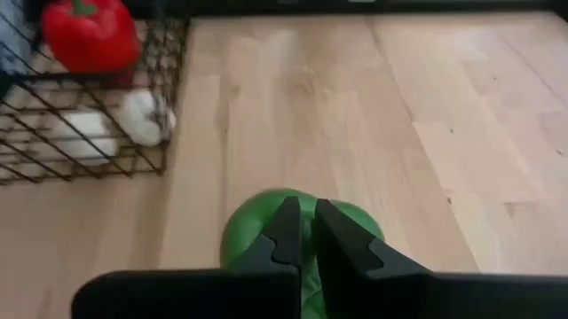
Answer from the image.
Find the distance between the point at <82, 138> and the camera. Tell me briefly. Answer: In camera coordinates, the point at <82, 138> has a depth of 0.214 metres.
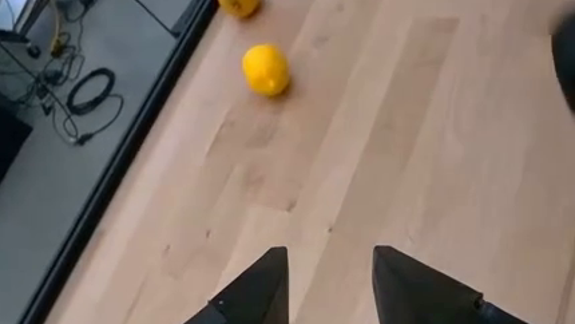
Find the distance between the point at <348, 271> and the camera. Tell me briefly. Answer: In camera coordinates, the point at <348, 271> has a depth of 0.378 metres.
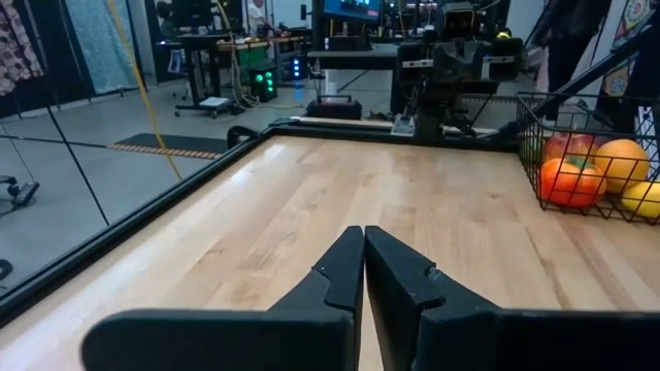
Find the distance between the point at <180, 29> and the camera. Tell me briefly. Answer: In camera coordinates, the point at <180, 29> has a depth of 4.258 metres.
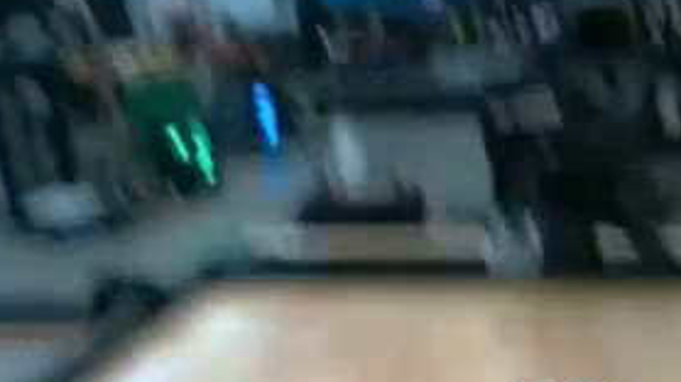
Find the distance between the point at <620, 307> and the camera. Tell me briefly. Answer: In camera coordinates, the point at <620, 307> has a depth of 0.665 metres.
